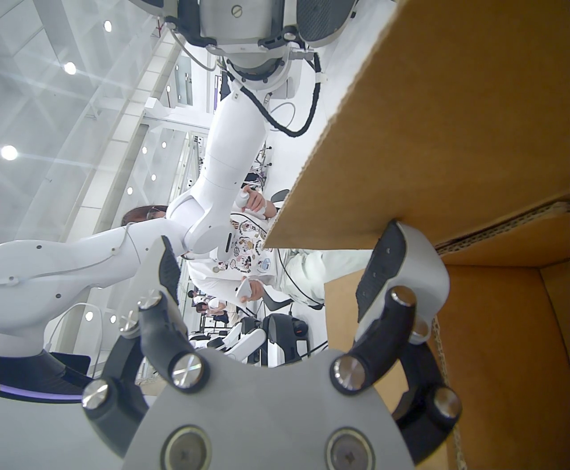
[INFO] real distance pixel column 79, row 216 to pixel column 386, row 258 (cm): 584.8
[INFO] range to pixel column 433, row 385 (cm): 6.2
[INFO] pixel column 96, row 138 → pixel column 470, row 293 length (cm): 630.4
